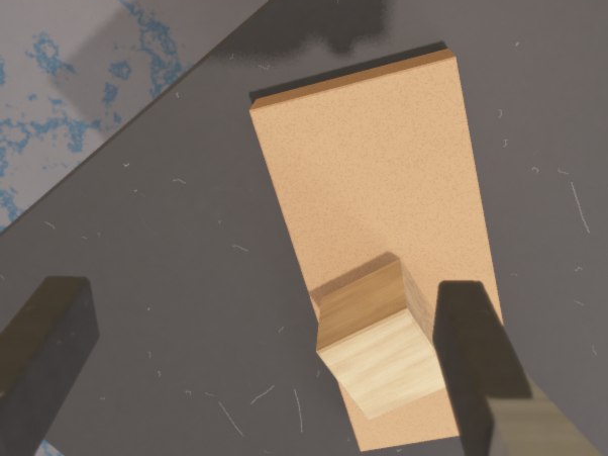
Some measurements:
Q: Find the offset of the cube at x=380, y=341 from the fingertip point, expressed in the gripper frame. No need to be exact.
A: To get to the cube at x=380, y=341: 4 cm right, 10 cm down and 12 cm forward.
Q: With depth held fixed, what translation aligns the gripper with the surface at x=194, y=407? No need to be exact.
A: The offset is 7 cm left and 21 cm down.
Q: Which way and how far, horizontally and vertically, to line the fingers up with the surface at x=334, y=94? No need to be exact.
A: 2 cm right and 0 cm up to line up with the surface at x=334, y=94.
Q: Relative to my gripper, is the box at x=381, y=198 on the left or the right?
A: Right, I think.
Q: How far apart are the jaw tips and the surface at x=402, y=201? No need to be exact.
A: I'd put it at 18 cm.
